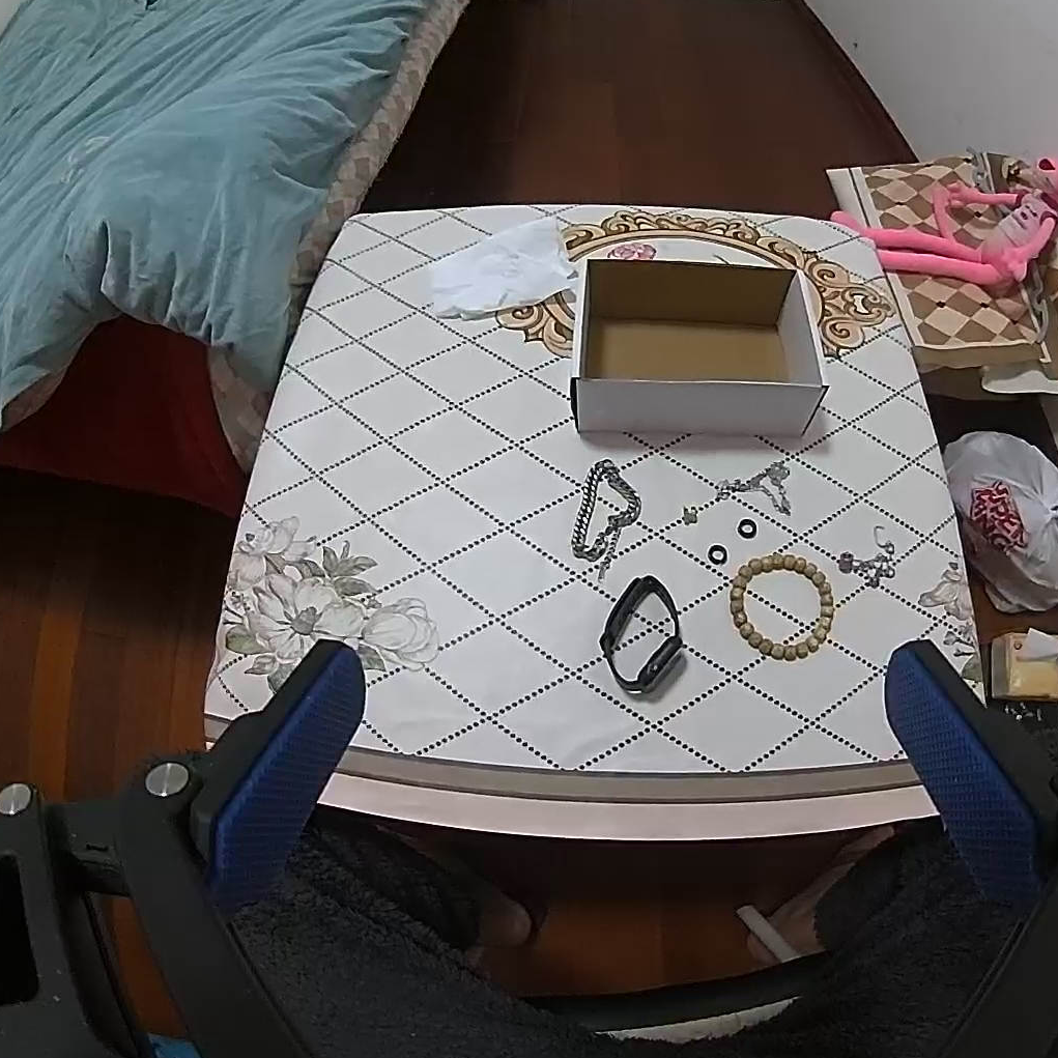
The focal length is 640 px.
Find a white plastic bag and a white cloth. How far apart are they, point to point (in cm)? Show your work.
White plastic bag: at (1022, 515), depth ≈ 75.0 cm
White cloth: at (515, 267), depth ≈ 56.3 cm
Difference across the image ≈ 69.8 cm
Depth difference = 75.0 − 56.3 = 18.7 cm
Straight-line distance = √(difference across the image² + depth difference²) = √(69.8² + 18.7²) = 72.3 cm
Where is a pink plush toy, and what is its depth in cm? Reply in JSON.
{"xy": [1057, 188], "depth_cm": 76.3}
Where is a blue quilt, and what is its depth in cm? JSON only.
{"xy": [152, 136], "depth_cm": 43.2}
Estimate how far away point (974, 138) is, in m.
1.067
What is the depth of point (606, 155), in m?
1.369
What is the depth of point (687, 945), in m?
0.634
